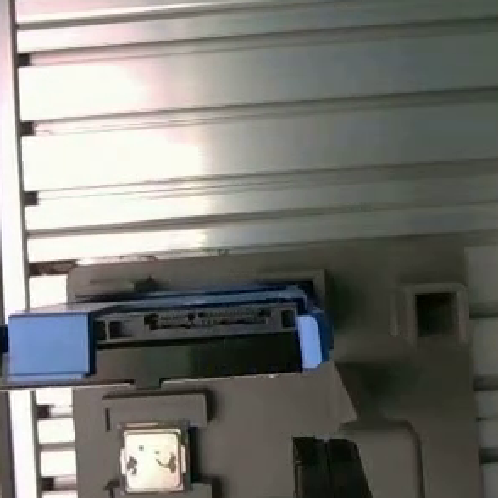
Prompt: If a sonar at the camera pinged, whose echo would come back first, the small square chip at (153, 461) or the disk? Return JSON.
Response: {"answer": "the disk"}

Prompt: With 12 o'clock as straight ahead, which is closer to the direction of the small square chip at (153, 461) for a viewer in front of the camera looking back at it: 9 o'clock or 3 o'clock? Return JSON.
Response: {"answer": "3 o'clock"}

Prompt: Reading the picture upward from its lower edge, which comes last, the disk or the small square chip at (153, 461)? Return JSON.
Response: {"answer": "the disk"}

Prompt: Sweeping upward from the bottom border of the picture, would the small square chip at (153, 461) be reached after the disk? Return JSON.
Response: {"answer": "no"}

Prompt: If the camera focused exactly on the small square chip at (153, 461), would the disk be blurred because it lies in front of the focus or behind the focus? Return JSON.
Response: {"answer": "in front of the focus"}

